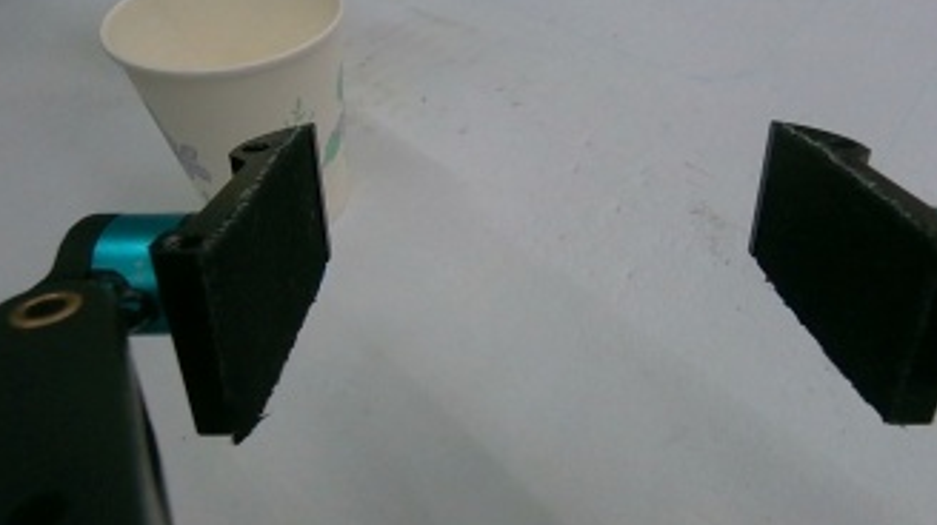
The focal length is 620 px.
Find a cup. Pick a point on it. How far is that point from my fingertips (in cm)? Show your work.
Where the fingertips would meet: at (539, 232), depth ≈ 11.2 cm
Cup: at (221, 38), depth ≈ 22.0 cm
Ahead = object depth - fingertip depth = 22.0 - 11.2 = 10.8 cm
Right of the fingertips ≈ -10.4 cm
Down from the fingertips ≈ -6.3 cm
Total distance = √(ahead² + right² + down²) = √(10.8² + (-10.4)² + (-6.3)²) = 16.3 cm
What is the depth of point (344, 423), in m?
0.178
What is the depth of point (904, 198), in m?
0.081
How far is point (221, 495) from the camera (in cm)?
16.4
